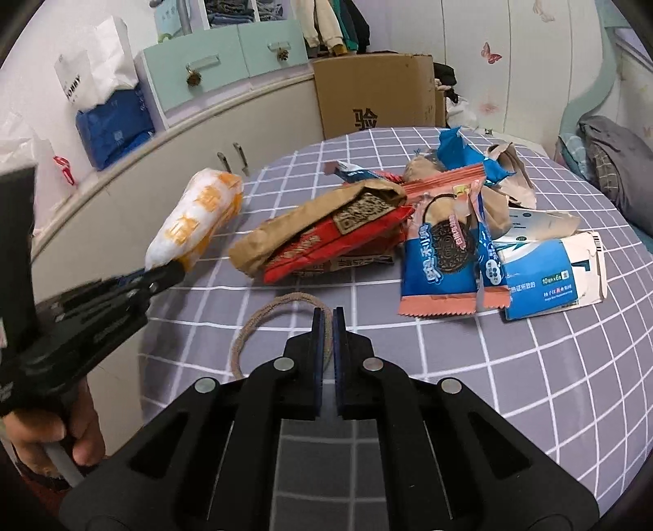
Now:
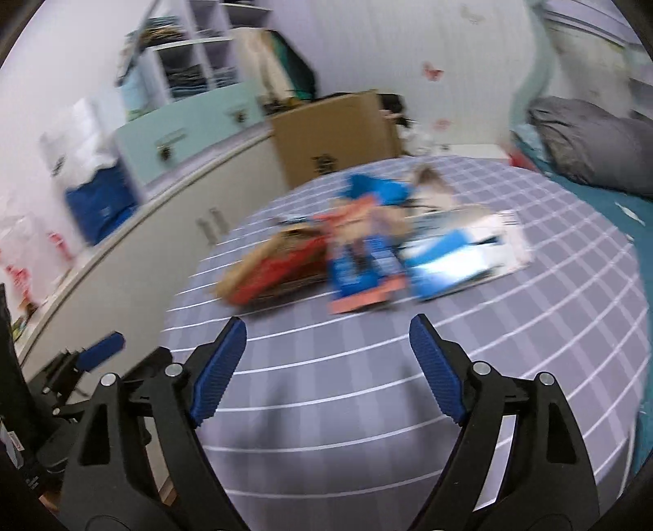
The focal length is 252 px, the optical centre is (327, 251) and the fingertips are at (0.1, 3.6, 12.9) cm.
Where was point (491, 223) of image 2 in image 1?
[585, 243]
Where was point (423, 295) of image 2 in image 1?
[511, 313]
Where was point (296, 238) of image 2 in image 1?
[368, 201]
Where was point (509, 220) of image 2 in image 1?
[596, 242]
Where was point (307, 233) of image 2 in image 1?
[384, 197]
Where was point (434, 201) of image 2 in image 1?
[512, 192]
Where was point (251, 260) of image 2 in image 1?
[298, 218]
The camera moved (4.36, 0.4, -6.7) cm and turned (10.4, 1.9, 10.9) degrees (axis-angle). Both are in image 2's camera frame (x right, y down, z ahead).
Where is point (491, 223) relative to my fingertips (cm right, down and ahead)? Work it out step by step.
Same point in image 1: (585, 243)
Lens distortion: too large to triangulate
Depth ≈ 19.3 cm
Right of the camera ≈ 14.8 cm
Down from the camera ≈ -2.6 cm
Offset = (right, down, depth) − fingertips = (14.8, -2.6, 19.3) − (0.1, 3.6, 12.9) = (14.7, -6.2, 6.4) cm
Would closing now pinch that exact spot? no
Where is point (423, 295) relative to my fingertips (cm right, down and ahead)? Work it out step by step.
Same point in image 1: (511, 313)
Lens distortion: too large to triangulate
Depth ≈ 18.6 cm
Right of the camera ≈ 7.5 cm
Down from the camera ≈ 3.4 cm
Offset = (right, down, depth) − fingertips = (7.5, 3.4, 18.6) − (0.1, 3.6, 12.9) = (7.4, -0.2, 5.7) cm
Would closing now pinch that exact spot? no
